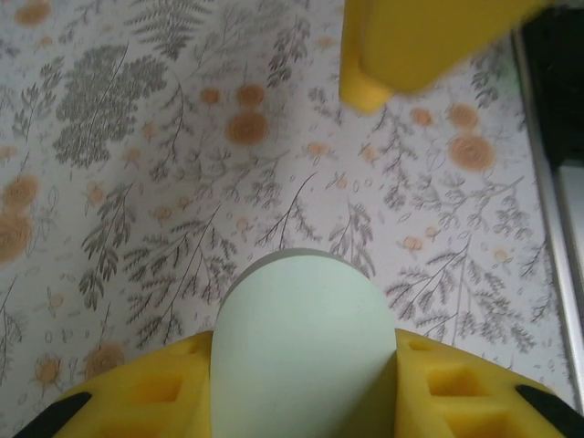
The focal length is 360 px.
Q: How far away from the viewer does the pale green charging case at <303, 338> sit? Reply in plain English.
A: Looks like 7.1 cm.
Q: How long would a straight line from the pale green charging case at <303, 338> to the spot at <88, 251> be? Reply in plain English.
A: Close to 26.6 cm.
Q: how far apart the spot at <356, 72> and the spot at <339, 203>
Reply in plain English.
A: Just about 16.4 cm.
